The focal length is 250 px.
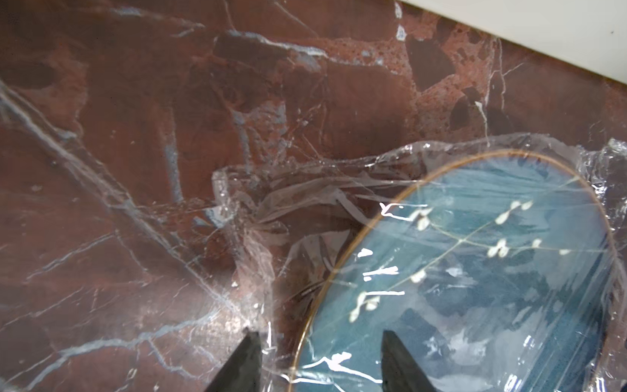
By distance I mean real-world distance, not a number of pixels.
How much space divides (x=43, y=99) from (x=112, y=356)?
0.102 meters

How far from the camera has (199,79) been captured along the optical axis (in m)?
0.107

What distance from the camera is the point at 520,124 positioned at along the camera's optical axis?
154mm

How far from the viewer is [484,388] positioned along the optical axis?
0.502ft

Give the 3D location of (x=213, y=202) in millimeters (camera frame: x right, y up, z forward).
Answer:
(-45, -3, 115)

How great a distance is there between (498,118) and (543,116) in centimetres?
3.7

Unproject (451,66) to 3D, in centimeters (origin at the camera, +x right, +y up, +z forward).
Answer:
(7.5, 6.5, 13.6)

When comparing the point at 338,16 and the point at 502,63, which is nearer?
the point at 338,16

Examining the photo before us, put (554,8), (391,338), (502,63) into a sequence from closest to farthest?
(391,338)
(554,8)
(502,63)

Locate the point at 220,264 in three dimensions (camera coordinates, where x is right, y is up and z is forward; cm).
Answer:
(-4.4, -3.0, 12.0)

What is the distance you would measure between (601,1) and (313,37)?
11.6 cm

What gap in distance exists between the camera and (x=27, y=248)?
101 millimetres

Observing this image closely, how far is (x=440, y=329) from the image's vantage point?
0.142m

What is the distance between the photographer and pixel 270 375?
0.132 m

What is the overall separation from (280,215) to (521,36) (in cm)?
15.4

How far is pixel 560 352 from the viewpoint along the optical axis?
0.526ft

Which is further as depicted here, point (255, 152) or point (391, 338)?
point (255, 152)

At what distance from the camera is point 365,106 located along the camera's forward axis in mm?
127

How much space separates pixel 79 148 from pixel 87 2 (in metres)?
0.049

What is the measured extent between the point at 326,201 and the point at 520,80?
0.136 metres

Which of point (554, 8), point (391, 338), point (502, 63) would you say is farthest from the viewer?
point (502, 63)

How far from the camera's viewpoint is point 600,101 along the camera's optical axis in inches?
6.67
